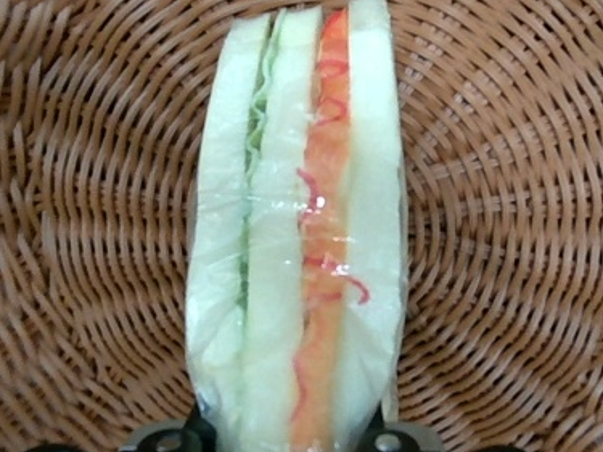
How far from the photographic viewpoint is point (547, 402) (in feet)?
0.731

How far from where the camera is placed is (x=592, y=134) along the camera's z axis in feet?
0.639

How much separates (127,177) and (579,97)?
0.507 feet

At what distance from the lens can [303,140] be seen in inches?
5.89

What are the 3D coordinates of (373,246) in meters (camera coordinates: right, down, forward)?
(0.016, 0.005, 0.140)

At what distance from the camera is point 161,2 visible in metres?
0.205

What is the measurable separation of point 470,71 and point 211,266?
0.111m

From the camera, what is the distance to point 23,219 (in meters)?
0.231

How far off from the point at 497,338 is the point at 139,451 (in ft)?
0.467

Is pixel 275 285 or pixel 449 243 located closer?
pixel 275 285

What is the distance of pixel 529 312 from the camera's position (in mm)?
215

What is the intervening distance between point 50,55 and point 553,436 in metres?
0.220

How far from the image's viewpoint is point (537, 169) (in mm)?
202

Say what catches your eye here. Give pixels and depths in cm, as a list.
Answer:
- sandwich (299,253): 13.9 cm

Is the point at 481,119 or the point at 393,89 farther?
the point at 481,119

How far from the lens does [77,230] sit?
0.231 meters

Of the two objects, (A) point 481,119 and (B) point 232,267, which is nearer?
(B) point 232,267

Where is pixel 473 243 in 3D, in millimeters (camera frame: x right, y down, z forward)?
(60, 6, 212)
